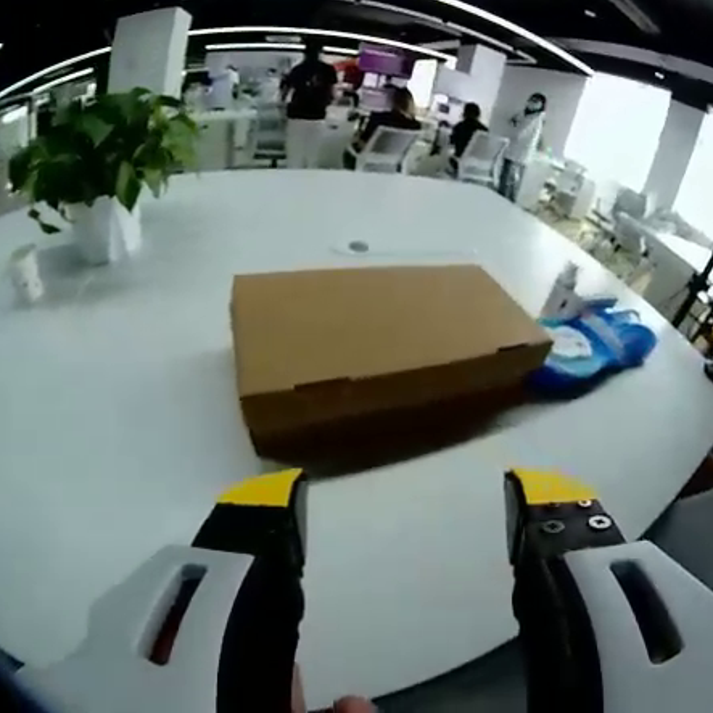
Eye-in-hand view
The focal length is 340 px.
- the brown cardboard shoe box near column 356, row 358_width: 0.176 m.
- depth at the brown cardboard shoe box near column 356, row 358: 0.256 m.
